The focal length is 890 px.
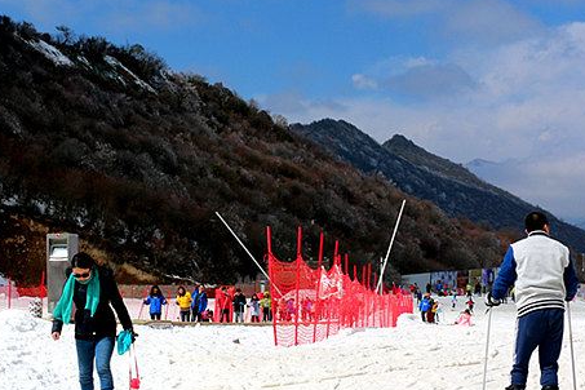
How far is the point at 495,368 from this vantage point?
39.3 feet

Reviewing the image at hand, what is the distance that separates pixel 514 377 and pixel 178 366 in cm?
660

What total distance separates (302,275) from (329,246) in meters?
40.5

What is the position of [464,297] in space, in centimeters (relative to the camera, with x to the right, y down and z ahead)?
(991, 601, 5249)

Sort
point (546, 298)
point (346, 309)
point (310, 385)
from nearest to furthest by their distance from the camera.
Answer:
point (546, 298), point (310, 385), point (346, 309)

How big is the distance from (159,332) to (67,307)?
10.1 meters

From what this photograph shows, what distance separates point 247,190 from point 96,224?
17867mm

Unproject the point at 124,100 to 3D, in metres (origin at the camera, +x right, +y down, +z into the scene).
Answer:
(-14.43, -8.14, 75.99)

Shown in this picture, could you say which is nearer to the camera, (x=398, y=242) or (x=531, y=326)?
(x=531, y=326)

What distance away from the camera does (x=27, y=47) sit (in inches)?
2930

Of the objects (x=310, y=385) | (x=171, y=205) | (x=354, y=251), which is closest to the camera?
(x=310, y=385)

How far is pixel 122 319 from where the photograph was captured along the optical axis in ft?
28.5

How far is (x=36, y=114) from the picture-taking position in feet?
198

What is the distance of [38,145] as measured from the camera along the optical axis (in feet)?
179

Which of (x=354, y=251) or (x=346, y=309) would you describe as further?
(x=354, y=251)

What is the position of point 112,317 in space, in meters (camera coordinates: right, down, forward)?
(-1.79, 1.21, 8.68)

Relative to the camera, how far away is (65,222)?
159 ft

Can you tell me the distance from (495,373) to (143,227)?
4160cm

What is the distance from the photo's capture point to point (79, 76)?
246 feet

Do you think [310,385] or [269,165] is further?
[269,165]

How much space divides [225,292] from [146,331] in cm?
1654

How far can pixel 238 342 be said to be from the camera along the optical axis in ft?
59.3

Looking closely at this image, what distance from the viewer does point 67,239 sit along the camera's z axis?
63.8 feet
